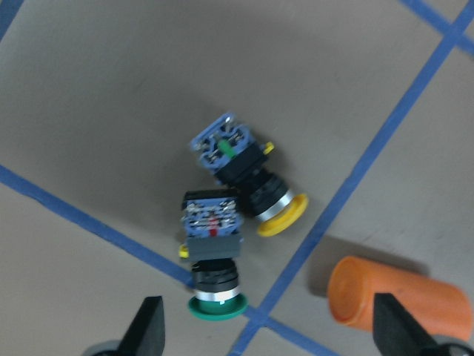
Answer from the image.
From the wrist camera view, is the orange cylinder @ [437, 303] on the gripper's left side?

no

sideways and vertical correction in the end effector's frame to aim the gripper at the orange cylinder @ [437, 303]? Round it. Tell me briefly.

Move 12 cm right and 3 cm down.

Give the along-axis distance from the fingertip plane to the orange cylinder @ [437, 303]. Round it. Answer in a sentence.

Along the gripper's pointing direction, the orange cylinder @ [437, 303] lies ahead of the fingertips by 6 cm.

